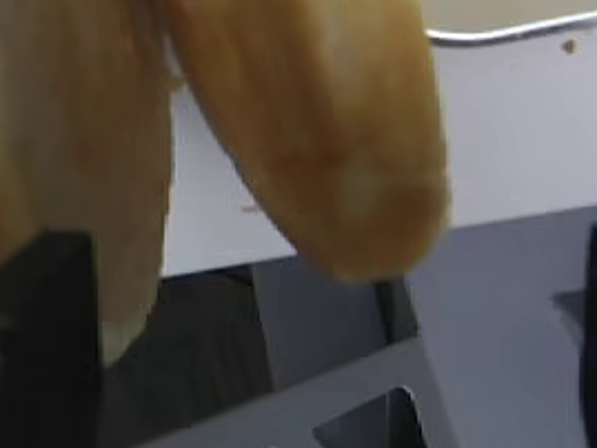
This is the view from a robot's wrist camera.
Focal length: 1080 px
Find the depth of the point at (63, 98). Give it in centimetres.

14.8

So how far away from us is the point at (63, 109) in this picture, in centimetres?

14.8

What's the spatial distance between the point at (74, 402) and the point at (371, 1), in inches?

2.2

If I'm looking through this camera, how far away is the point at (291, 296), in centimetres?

66.6

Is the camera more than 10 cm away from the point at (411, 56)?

yes

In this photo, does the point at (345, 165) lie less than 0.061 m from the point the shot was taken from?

no

